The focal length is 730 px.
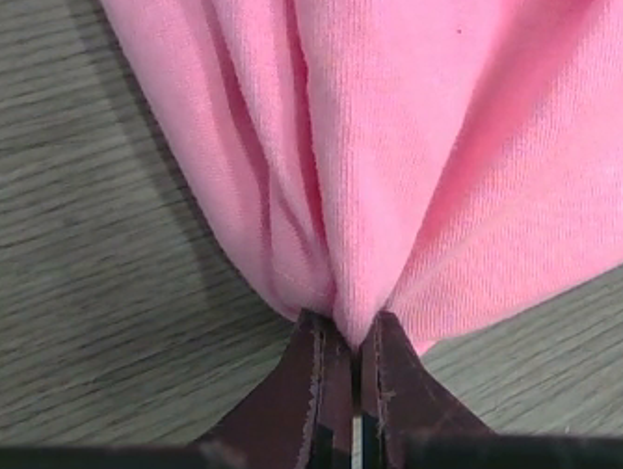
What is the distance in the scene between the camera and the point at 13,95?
0.428ft

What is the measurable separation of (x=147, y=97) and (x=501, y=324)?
0.313ft

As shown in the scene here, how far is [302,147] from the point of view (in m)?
0.135

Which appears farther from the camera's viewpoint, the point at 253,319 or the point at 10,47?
the point at 253,319

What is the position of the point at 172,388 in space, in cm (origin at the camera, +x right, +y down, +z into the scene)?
(-2.7, 3.0, 14.5)

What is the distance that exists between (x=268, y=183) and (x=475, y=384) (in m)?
0.073

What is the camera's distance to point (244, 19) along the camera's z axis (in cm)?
13.0

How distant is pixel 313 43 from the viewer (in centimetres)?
13.0

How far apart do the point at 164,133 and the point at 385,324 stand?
5.4 centimetres

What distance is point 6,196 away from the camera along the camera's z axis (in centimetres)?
13.1

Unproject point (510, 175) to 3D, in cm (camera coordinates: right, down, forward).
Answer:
(4.0, -1.2, 14.4)

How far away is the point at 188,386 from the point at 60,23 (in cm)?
7.1

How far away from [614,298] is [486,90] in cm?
7.3

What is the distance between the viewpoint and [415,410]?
90 millimetres

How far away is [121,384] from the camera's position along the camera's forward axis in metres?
0.141

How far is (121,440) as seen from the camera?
0.142 m

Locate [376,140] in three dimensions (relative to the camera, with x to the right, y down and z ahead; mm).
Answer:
(12, -17, 132)

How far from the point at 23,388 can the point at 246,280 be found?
0.147 ft

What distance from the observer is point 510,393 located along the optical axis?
17.5 centimetres
